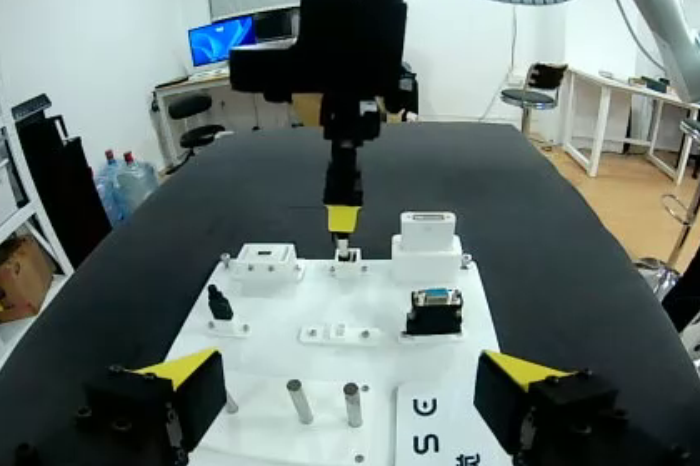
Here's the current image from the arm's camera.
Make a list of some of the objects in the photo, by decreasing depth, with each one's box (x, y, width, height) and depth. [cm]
1. computer monitor: [188, 15, 69, 53]; 255.4 cm
2. black stool: [167, 93, 58, 80]; 206.1 cm
3. black stool: [500, 63, 67, 75]; 172.2 cm
4. plastic water bottle: [117, 151, 41, 64]; 168.1 cm
5. plastic water bottle: [93, 150, 34, 78]; 164.0 cm
6. metal peg: [287, 379, 26, 45]; 16.9 cm
7. metal peg: [343, 383, 19, 45]; 16.6 cm

